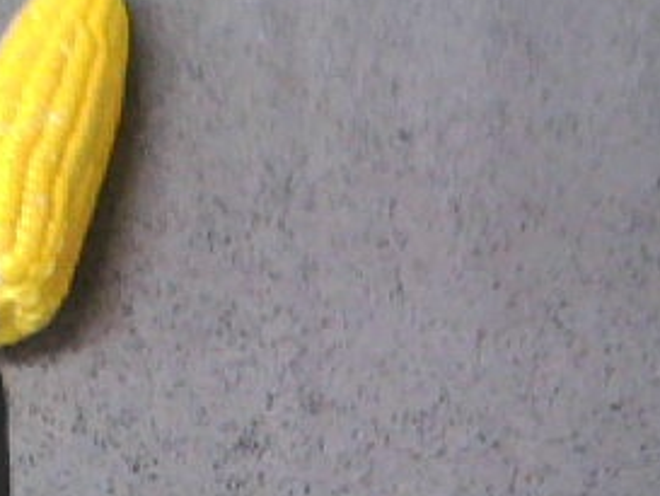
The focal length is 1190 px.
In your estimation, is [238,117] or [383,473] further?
[238,117]

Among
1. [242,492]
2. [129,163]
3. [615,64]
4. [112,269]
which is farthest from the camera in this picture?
[615,64]

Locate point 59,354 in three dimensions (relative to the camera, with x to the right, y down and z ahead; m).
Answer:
(-0.081, 0.031, 0.364)

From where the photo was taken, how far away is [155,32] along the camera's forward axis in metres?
0.47

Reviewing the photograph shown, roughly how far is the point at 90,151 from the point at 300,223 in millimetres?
73

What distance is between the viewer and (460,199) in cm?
40.2

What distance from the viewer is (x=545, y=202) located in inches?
15.75

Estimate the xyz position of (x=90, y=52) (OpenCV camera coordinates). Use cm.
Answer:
(-8.1, -6.6, 39.9)

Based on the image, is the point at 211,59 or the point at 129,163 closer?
the point at 129,163

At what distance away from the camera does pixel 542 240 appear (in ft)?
1.27

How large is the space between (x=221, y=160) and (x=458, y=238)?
0.09m

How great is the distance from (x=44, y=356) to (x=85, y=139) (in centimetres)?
6.7

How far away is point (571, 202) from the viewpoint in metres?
0.40

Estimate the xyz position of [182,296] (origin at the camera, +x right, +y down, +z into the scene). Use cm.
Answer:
(-4.6, 1.5, 37.8)

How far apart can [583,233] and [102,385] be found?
0.522 feet

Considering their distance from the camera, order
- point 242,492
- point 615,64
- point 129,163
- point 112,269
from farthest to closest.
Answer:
point 615,64
point 129,163
point 112,269
point 242,492

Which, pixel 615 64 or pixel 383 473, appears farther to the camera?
pixel 615 64

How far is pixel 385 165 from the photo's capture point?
41.3 centimetres

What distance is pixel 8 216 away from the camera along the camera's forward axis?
340 mm

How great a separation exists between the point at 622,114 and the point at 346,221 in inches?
4.39

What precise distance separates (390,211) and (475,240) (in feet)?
0.10

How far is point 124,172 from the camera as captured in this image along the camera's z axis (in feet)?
1.36

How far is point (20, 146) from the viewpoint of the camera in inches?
13.98
